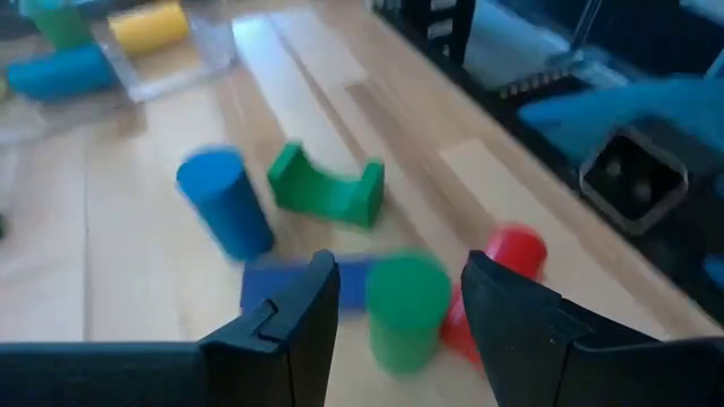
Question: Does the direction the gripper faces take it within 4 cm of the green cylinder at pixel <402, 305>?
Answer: Yes.

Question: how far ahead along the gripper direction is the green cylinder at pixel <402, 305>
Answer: 0.006 m.

